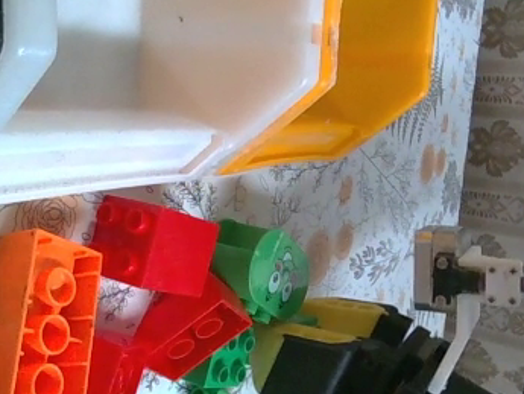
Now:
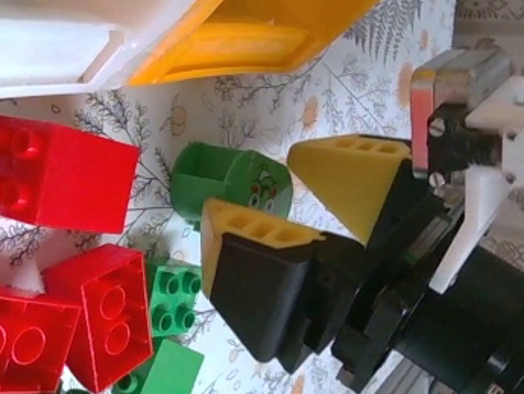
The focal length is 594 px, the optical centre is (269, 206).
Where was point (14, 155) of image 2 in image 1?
[126, 230]
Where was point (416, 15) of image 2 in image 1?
[439, 102]
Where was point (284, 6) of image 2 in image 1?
[334, 104]
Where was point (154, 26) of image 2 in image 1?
[246, 133]
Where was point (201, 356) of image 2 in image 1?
out of view
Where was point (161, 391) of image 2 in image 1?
out of view
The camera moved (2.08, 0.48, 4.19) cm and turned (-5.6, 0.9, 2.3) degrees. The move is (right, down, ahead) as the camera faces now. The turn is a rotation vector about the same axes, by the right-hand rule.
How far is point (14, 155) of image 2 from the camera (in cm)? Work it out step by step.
In image 1: (126, 230)
Lens distortion: small
Corrected for the turn = (126, 230) rotated by (5.6, -0.9, -2.3) degrees = (116, 178)
Parallax in x = 116 - 14 = 102 px
Pixels from centre = 116 - 269 = -153 px
Depth = (focal length × move right - pixels from centre × move ahead) / parallax = (594 × 2.08 - (-153) × 4.19) / 102 = (1235.52 - (-641.07)) / 102 = 1876.59 / 102 = 18.4 cm
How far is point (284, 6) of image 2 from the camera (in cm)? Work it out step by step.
In image 1: (334, 104)
Lens distortion: small
Corrected for the turn = (334, 104) rotated by (5.6, -0.9, -2.3) degrees = (320, 41)
Parallax in x = 320 - 284 = 36 px
Pixels from centre = 320 - 269 = 51 px
Depth = (focal length × move right - pixels from centre × move ahead) / parallax = (594 × 2.08 - 51 × 4.19) / 36 = (1235.52 - 213.69) / 36 = 1021.83 / 36 = 28.4 cm
